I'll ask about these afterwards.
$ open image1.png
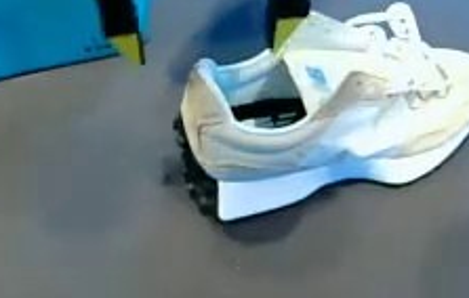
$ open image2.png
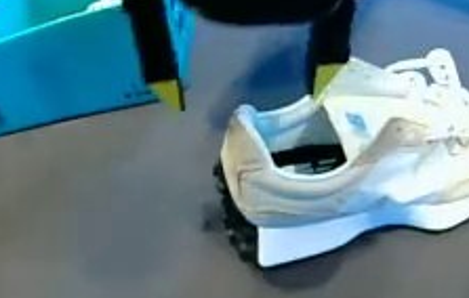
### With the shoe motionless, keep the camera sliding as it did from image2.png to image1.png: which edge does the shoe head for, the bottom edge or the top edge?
the top edge

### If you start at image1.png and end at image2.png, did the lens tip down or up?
up

